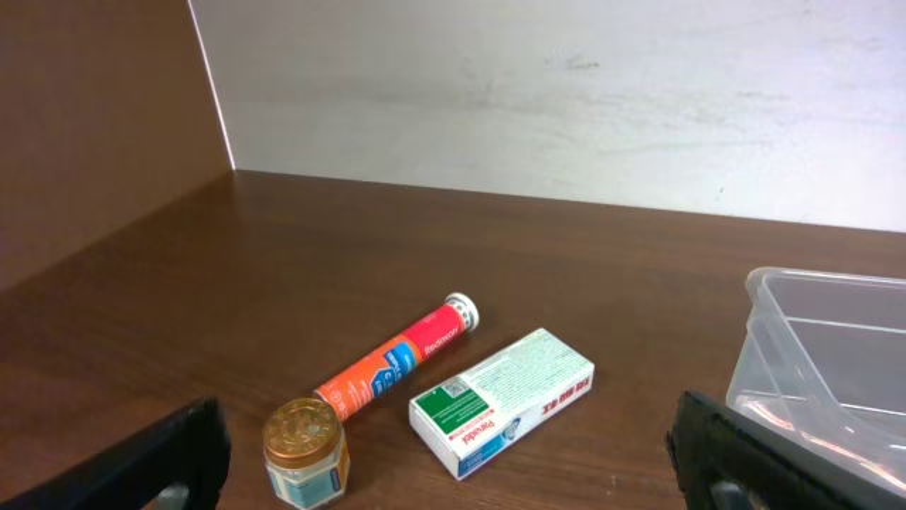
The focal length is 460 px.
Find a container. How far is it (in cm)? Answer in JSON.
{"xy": [473, 415], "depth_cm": 27.5}
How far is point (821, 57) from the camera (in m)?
0.47
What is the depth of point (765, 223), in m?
0.55
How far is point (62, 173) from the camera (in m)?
0.50
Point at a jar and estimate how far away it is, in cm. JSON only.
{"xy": [306, 454], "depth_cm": 22.9}
